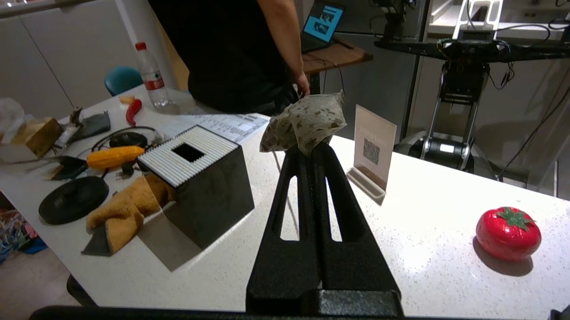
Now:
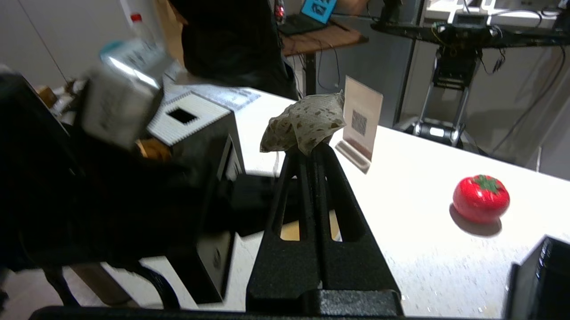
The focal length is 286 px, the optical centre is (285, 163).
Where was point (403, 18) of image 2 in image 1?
[406, 35]
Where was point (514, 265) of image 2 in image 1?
[553, 312]
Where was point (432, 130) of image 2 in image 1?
[442, 147]
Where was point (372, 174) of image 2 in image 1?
[388, 206]
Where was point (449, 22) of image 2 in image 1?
[455, 38]
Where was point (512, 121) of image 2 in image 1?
[523, 133]
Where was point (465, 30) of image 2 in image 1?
[471, 46]
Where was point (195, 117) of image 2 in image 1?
[201, 154]
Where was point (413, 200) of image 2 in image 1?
[433, 233]
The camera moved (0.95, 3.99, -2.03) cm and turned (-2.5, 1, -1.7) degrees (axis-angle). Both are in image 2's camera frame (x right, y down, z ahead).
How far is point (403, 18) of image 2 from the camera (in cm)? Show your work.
Same point in image 1: (406, 35)
Lens distortion: small
Corrected for the turn = (406, 35) rotated by (2.5, -1, 1.7) degrees = (407, 24)
Parallax in y = 24 - 18 = 6 px, too small to triangulate
Estimated depth: about 127.5 cm
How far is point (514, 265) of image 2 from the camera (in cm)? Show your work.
Same point in image 1: (553, 312)
Lens distortion: small
Corrected for the turn = (553, 312) rotated by (2.5, -1, 1.7) degrees = (534, 302)
Parallax in y = 302 - 265 = 37 px
Pixels from centre = 302 - 163 = 139 px
Depth = (focal length * move down - pixels from centre * move ahead) / parallax = (286 * 3.99 - 139 * (-2.03)) / 37 = (1141.14 - (-282.17)) / 37 = 1423.31 / 37 = 38.5 cm
